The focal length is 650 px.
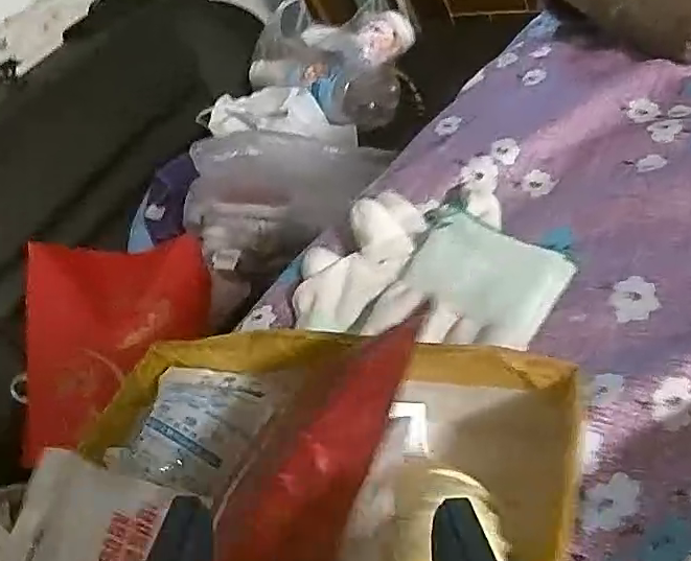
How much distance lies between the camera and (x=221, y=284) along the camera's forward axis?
91.1cm

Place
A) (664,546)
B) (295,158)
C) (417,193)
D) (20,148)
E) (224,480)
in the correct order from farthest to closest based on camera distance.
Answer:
(20,148), (295,158), (417,193), (224,480), (664,546)

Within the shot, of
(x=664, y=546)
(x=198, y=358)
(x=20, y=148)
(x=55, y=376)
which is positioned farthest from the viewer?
(x=20, y=148)

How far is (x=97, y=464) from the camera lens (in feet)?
0.790

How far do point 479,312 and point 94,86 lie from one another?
1057mm

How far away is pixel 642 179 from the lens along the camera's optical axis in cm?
32.6

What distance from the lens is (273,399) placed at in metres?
0.243

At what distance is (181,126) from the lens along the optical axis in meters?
1.187

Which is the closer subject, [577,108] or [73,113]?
[577,108]

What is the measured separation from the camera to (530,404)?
19.9cm

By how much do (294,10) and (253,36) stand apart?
0.145 m

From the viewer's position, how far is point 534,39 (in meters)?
0.498

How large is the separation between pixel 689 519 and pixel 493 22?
1.199 meters

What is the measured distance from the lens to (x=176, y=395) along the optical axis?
243mm

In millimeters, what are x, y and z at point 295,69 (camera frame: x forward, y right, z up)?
(1112, -87, 380)

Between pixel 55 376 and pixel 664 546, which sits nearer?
pixel 664 546

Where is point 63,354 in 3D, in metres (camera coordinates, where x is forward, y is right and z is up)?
(0.720, -0.339, -0.084)

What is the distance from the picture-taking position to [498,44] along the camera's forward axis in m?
1.131

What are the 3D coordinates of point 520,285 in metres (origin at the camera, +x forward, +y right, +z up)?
(0.284, 0.079, -0.002)

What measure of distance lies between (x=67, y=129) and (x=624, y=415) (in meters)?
1.089

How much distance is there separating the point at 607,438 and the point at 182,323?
596 millimetres

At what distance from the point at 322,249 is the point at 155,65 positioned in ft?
3.336
